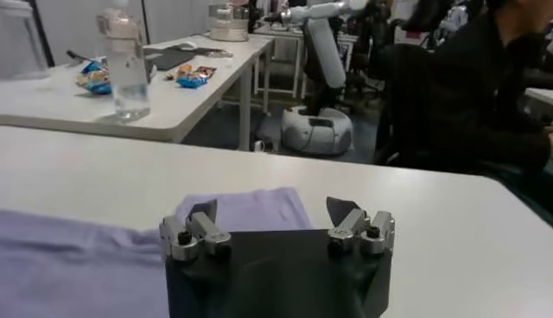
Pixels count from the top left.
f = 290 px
| real distance the surface at (246, 30) to the surface at (54, 61) | 1.25 m |
| depth at the surface at (327, 70) | 2.05 m |
| the sleeve at (259, 207) observed depth | 0.37 m |
